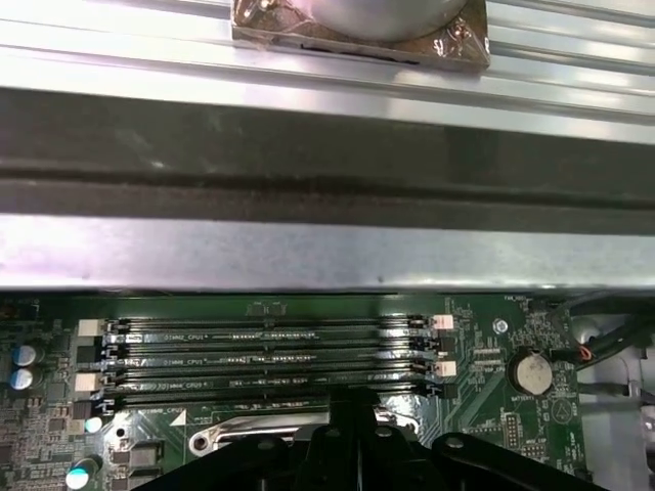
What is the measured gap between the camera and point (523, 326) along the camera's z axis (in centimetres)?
21.0

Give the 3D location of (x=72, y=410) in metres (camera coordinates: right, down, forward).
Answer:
(-0.094, 0.060, 0.150)

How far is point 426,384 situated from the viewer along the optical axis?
7.20 inches

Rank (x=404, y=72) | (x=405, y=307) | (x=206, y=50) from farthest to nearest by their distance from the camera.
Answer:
1. (x=404, y=72)
2. (x=206, y=50)
3. (x=405, y=307)

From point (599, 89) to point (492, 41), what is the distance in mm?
85

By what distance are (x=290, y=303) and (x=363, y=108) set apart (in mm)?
128

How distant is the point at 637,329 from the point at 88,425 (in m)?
0.28

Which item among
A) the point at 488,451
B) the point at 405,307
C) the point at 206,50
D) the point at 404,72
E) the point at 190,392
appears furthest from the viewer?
the point at 404,72

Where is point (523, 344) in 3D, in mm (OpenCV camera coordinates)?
(103, 49, 209)

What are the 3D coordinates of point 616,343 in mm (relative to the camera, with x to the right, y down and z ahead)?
(165, 53, 227)

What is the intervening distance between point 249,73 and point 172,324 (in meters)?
0.15

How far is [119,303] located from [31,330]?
0.117 ft

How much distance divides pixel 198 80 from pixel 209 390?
6.46 inches

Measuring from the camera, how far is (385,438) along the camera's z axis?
109 millimetres

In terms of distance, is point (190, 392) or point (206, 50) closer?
point (190, 392)

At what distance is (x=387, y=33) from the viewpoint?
0.761 ft

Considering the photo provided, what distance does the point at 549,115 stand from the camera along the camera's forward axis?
0.881 feet

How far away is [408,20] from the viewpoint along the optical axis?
0.23 metres

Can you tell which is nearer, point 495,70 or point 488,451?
point 488,451

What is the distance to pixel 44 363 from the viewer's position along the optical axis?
0.16m

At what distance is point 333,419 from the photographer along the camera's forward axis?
122mm

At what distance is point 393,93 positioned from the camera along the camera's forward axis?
0.25 meters

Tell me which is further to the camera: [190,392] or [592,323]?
[592,323]
